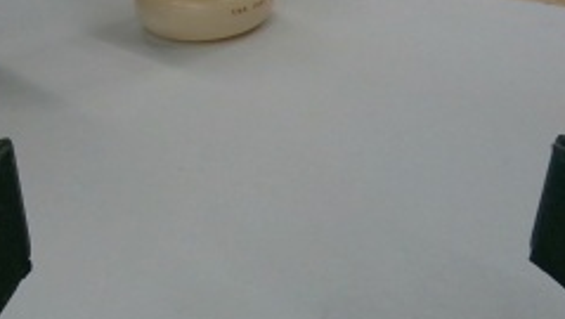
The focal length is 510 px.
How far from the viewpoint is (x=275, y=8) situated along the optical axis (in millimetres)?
414

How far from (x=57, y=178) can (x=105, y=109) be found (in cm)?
6.4

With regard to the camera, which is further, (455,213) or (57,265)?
(455,213)

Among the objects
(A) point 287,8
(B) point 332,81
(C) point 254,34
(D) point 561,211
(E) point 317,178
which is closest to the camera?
(D) point 561,211

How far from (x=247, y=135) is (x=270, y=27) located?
0.489ft

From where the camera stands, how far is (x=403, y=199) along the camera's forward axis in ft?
0.709

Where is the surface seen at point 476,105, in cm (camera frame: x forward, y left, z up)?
(27.9, -10.1, 2.9)

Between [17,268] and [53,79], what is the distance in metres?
0.266

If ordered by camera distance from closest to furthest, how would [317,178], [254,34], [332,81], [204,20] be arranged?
[317,178], [332,81], [204,20], [254,34]

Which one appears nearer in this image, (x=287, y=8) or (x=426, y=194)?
(x=426, y=194)

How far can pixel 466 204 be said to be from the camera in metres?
0.213

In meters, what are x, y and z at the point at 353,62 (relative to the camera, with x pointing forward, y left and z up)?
(0.327, -0.044, 0.061)

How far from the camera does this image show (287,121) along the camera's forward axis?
0.885 feet

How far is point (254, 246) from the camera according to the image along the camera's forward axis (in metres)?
0.196

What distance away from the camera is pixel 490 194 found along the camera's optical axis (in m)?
0.218

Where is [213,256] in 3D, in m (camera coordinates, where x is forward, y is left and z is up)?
(0.192, 0.026, -0.037)

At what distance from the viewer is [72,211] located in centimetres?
21.4

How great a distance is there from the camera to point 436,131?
10.19 inches

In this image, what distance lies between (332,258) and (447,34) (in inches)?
9.02

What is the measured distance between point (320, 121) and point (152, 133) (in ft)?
0.287

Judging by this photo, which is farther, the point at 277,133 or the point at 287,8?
the point at 287,8

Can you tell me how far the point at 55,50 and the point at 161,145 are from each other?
163 millimetres

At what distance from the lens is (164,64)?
0.333 meters
